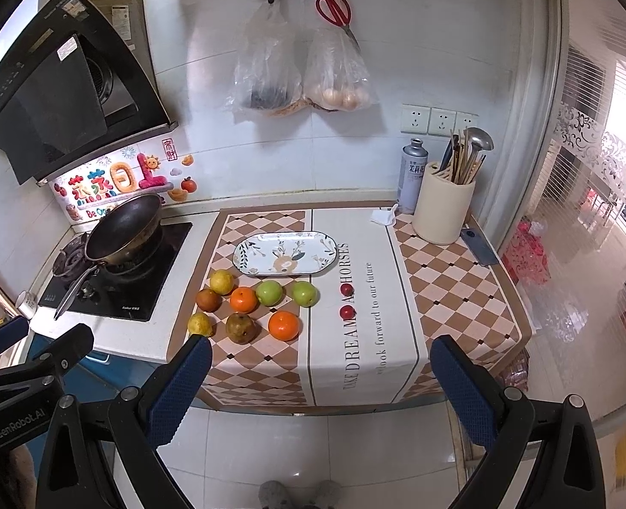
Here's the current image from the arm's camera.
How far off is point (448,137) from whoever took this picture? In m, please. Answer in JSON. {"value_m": 0.699}
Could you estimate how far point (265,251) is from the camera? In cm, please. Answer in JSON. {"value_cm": 72.6}
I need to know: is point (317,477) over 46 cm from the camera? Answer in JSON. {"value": true}
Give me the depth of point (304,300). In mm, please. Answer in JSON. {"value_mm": 576}
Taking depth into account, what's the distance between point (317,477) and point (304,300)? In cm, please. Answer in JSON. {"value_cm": 91.3}
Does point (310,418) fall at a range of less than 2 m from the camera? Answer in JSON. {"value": true}
